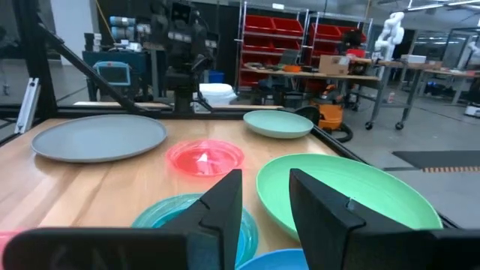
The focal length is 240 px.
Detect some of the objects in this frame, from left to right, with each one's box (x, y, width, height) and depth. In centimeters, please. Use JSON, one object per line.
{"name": "gray plate", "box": [32, 115, 134, 48], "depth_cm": 55.5}
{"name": "blue plate", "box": [132, 194, 126, 73], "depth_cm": 33.3}
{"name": "pink plate", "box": [166, 140, 78, 36], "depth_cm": 50.7}
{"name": "white plastic container", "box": [200, 83, 37, 23], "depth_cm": 241.8}
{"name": "red storage bin", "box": [239, 72, 29, 15], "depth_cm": 413.7}
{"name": "red storage bin", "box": [242, 54, 30, 13], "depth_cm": 439.3}
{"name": "red storage bin", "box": [243, 36, 30, 16], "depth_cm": 438.4}
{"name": "light green round plate", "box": [244, 110, 70, 29], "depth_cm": 73.0}
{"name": "red storage bin", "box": [245, 15, 29, 19], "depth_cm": 429.0}
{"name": "light green round plate", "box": [256, 154, 186, 85], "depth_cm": 40.2}
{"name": "red storage bin", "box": [272, 18, 32, 19], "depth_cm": 445.5}
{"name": "red storage bin", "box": [272, 40, 28, 13], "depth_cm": 451.8}
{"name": "red storage bin", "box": [309, 23, 32, 17], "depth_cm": 458.4}
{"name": "orange vacuum cleaner", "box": [310, 85, 43, 57], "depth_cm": 326.7}
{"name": "cardboard box", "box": [319, 56, 31, 19], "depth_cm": 332.9}

